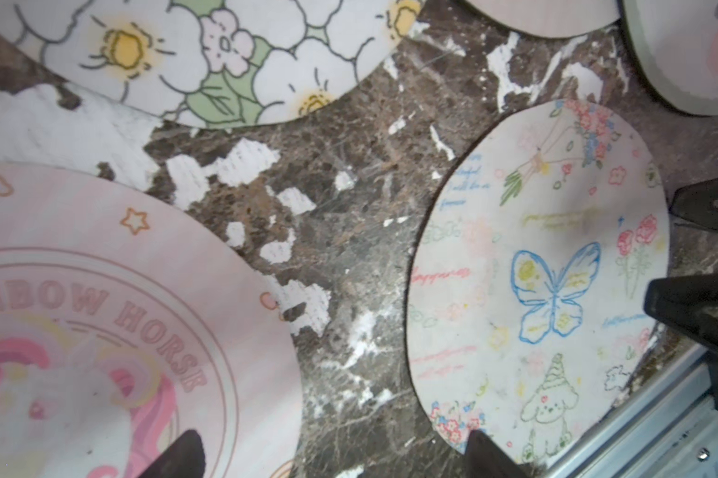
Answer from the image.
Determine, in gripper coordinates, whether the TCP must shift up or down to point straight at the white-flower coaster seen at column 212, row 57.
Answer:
Move up.
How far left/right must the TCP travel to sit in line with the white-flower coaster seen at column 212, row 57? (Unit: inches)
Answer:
1.6 in to the left, approximately.
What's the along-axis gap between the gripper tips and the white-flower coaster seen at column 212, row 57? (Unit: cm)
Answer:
6.4 cm or so.
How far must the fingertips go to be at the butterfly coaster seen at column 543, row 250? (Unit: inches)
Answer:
About 5.5 in straight-line.
